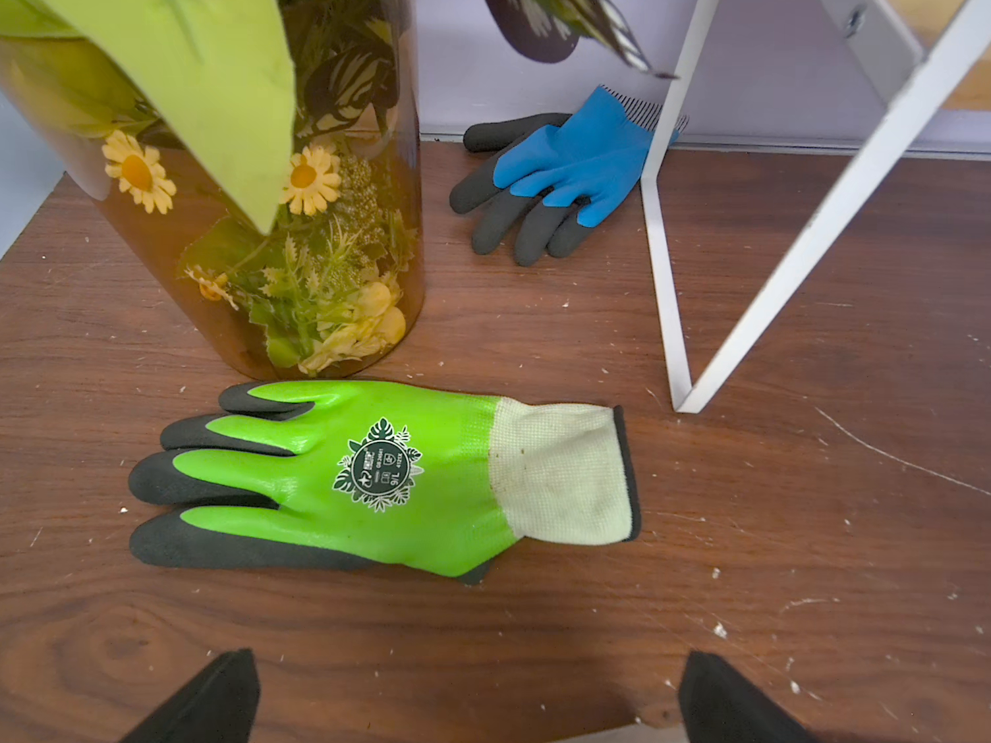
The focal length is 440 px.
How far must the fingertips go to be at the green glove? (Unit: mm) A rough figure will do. about 132 millimeters
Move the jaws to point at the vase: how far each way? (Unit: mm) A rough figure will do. 74 millimeters left and 33 millimeters up
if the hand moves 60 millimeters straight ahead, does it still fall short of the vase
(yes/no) yes
